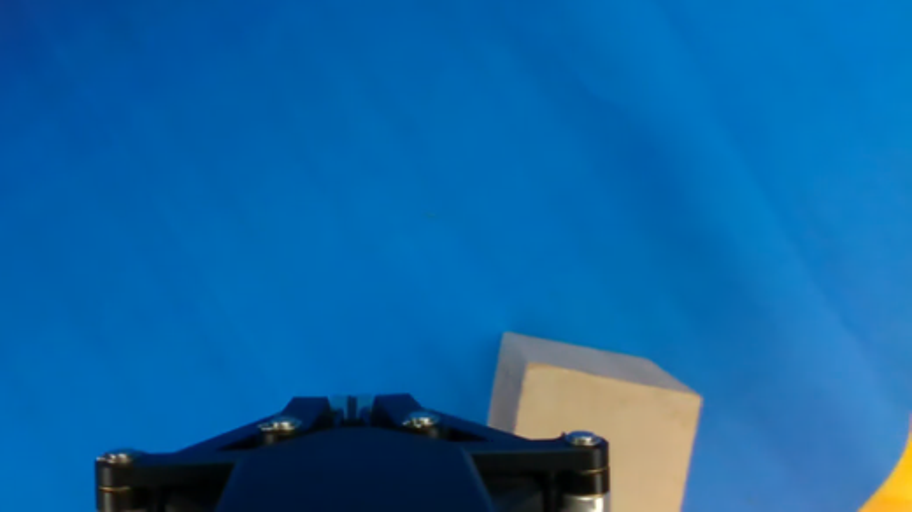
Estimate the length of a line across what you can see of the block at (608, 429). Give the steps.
Real span ≈ 7.0 cm
Opposite edges: (492, 407), (692, 446)
Apparent span = √((692 − 492)² + (446 − 407)²) = 204 px
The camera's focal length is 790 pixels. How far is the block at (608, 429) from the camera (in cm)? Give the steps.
Distance from the camera = focal length × real span ÷ apparent span = 790 × 7.0 ÷ 204 = 27.1 cm
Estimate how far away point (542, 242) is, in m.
0.325
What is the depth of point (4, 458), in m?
0.342
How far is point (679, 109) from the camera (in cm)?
32.0
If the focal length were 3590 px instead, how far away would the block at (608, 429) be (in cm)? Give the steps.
Distance from the camera = focal length × real span ÷ apparent span = 3590 × 7.0 ÷ 204 = 123.2 cm
